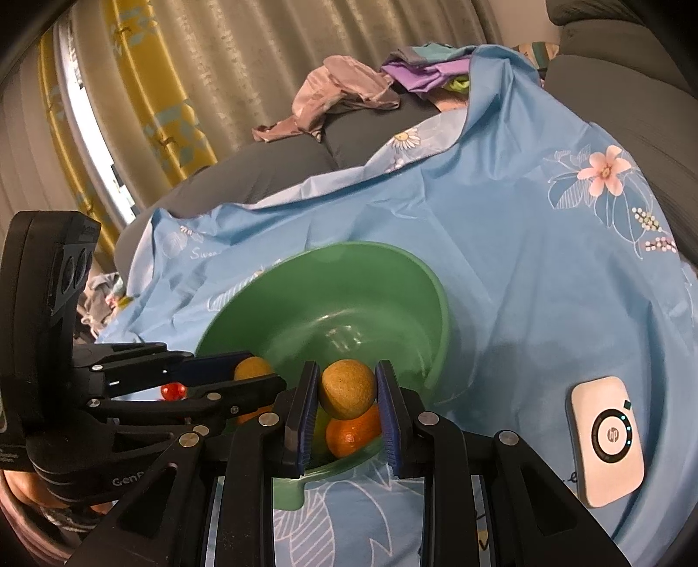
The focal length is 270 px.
The distance from the camera to the spot at pixel (x=134, y=412) is 3.1 inches.
The distance from the camera to the spot at pixel (x=234, y=265) is 19.5 inches.
The distance from the camera to the spot at pixel (x=185, y=159) is 33.3 inches.
The distance from the camera to the spot at pixel (x=313, y=237) is 17.7 inches.
The distance from the camera to the spot at pixel (x=126, y=324) is 19.0 inches.
The distance from the camera to the spot at pixel (x=459, y=236) is 13.1 inches.
